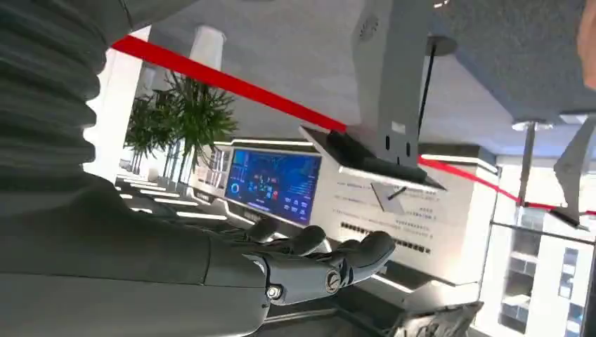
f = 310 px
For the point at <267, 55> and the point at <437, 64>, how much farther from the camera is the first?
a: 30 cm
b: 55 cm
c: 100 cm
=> b
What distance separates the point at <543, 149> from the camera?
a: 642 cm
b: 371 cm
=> b
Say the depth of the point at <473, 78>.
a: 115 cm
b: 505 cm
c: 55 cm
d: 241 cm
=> d
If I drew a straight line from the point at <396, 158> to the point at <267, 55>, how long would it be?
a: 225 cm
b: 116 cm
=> a
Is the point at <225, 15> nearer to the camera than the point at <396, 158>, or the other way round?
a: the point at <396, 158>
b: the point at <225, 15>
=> a
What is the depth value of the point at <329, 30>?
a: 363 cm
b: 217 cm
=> b
